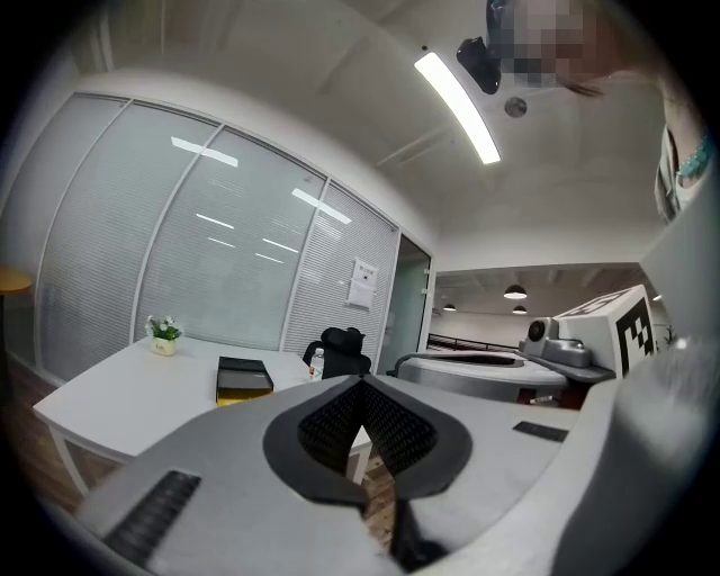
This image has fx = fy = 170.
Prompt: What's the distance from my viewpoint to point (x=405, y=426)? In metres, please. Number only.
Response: 0.062

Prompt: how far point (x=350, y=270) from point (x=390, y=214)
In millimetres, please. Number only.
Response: 1074

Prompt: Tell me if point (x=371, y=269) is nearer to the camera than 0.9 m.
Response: no

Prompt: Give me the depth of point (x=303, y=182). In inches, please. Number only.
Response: 56.9

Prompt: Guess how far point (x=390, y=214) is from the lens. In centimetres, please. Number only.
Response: 220.9

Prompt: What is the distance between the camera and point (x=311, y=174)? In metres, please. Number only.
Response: 1.499

